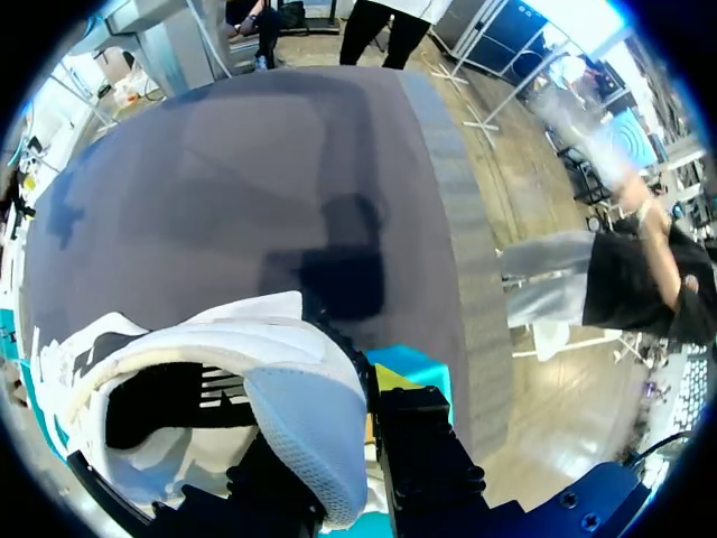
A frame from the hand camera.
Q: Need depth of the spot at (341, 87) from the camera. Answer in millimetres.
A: The camera is 408 millimetres from the spot at (341, 87).
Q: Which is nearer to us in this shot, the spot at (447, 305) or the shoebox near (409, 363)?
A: Going with the shoebox near (409, 363).
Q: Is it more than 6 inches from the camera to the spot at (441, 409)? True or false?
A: false
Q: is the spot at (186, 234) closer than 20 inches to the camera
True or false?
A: true
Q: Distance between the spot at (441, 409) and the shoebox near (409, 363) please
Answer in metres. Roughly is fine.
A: Somewhere around 0.19 metres.
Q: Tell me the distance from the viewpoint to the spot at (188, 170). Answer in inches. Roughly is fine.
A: Around 13 inches.
